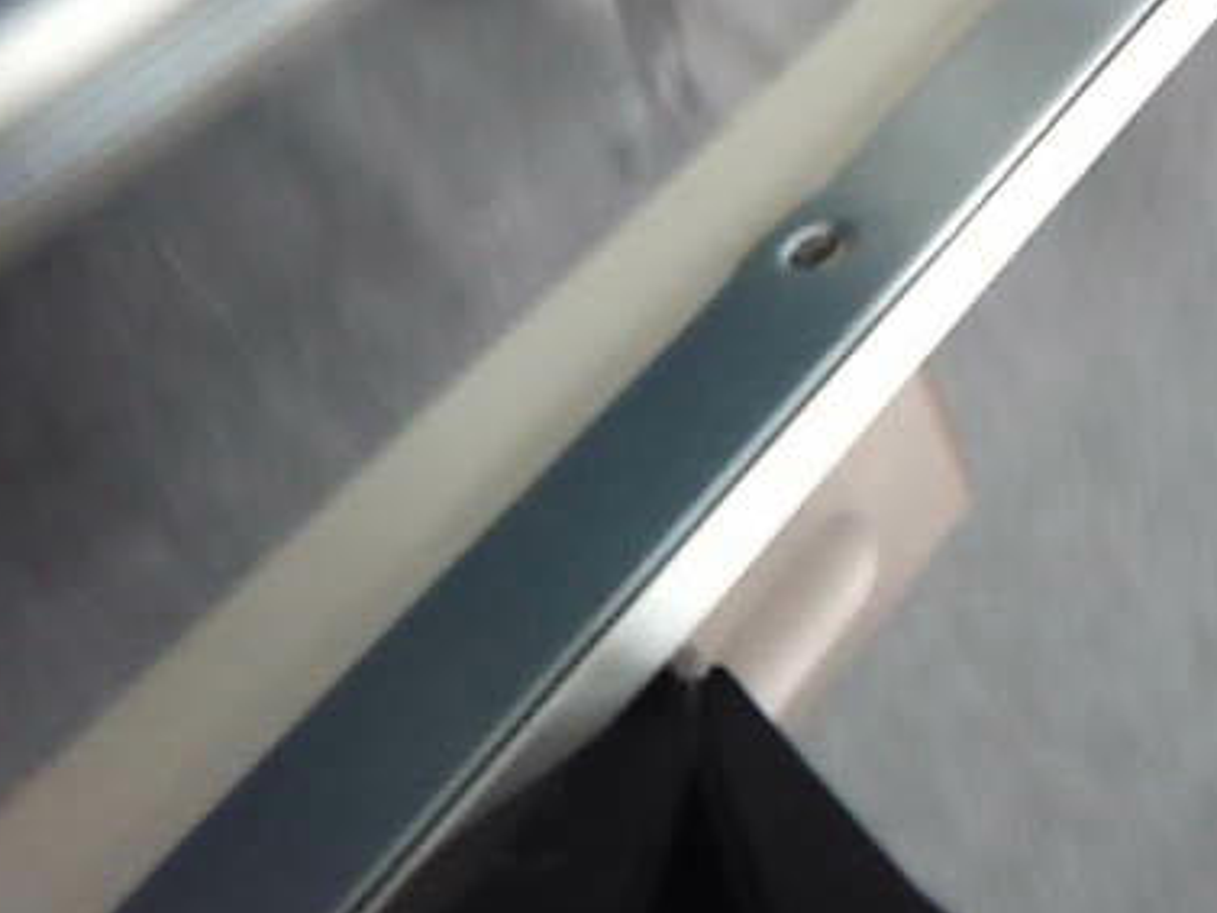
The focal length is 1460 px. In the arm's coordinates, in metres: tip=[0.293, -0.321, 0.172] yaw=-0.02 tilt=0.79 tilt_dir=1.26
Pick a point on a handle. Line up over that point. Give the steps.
Handle: at (882, 517)
Where the gripper would land: (465, 838)
Offset right in the image ≈ 0.030 m
Offset up in the image ≈ 0.028 m
Image right, in the arm's axes = (cos(yaw), sin(yaw)) = (cos(-0.02), sin(-0.02)) = (1.000, -0.020)
Image up, in the arm's axes = (-sin(yaw), cos(yaw)) = (0.020, 1.000)
Move = offset right · image right + offset up · image up = 0.030 · (1.000, -0.020) + 0.028 · (0.020, 1.000) = (0.031, 0.027) m
Goal = tip + move = (0.293, -0.321) + (0.031, 0.027) = (0.324, -0.294) m
Length of the move = √(0.031² + 0.027²) = 0.041 m
Already lined up (within 0.02 m)? 0.041 ≥ 0.02, so no
